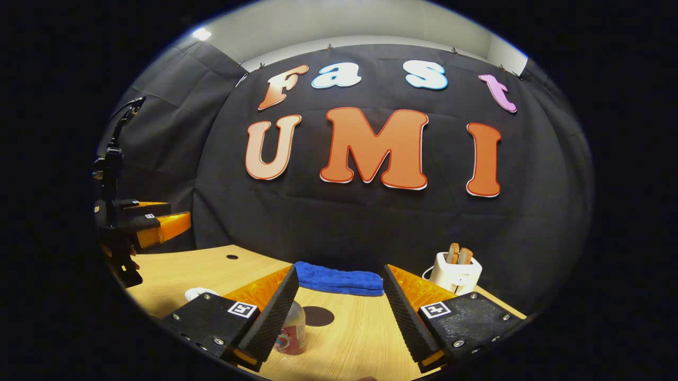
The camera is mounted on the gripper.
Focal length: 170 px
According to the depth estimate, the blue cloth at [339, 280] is 448 millimetres from the camera.
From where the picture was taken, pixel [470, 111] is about 404 millimetres away.
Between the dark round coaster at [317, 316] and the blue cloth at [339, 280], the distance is 157 millimetres.
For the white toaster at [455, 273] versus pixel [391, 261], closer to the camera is the white toaster at [455, 273].
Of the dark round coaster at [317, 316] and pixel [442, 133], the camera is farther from pixel [442, 133].
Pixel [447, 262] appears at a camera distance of 347 millimetres.
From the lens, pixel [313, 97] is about 594 millimetres away.
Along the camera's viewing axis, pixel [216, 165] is 694 millimetres out.
